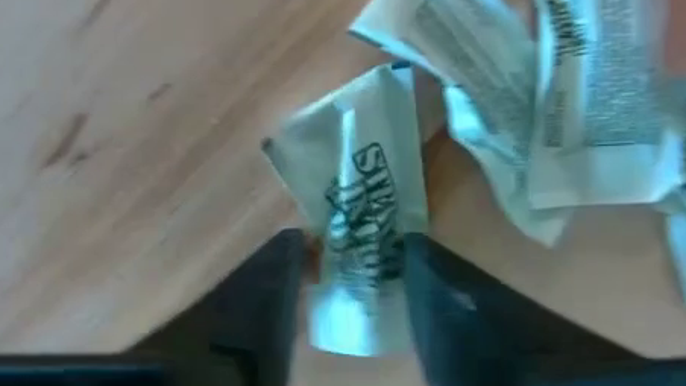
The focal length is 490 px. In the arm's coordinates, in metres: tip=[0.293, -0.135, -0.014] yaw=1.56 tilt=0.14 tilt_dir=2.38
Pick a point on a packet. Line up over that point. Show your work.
Packet: pixel (342, 152)
Going straight down, the gripper lands at: (355, 259)
Gap right in the image ≈ -0.005 m
Gap up in the image ≈ 0.028 m
Image right, in the arm's axes = (cos(yaw), sin(yaw)) = (cos(1.56), sin(1.56)) = (0.011, 1.000)
Image up, in the arm's axes = (-sin(yaw), cos(yaw)) = (-1.000, 0.011)
Move = gap right · image right + gap up · image up = -0.005 · (0.011, 1.000) + 0.028 · (-1.000, 0.011) = (-0.028, -0.005) m
New position = tip + move = (0.293, -0.135) + (-0.028, -0.005) = (0.265, -0.140) m
Distance to move = √((-0.028)² + (-0.005)²) = 0.028 m
Already lined up (within 0.02 m)? 0.028 ≥ 0.02, so no
